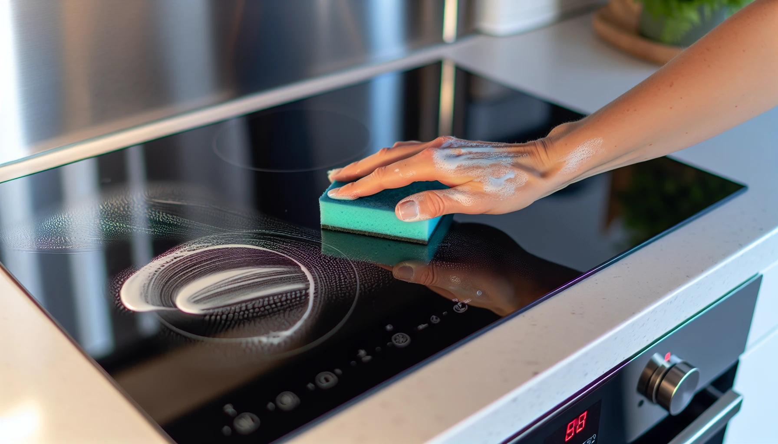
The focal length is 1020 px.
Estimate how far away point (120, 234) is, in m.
0.763
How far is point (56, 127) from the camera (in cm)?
89.2
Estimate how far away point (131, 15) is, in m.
0.902
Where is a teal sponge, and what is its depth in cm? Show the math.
Pixel: (378, 214)
Opposite edges: (319, 210), (439, 217)
Apparent span = √((439 - 319)² + (217 - 210)²) = 120 px
True span ≈ 9.0 cm
Depth = focal length · true span / apparent span = 1020 · 9.0 / 120 = 76.5 cm
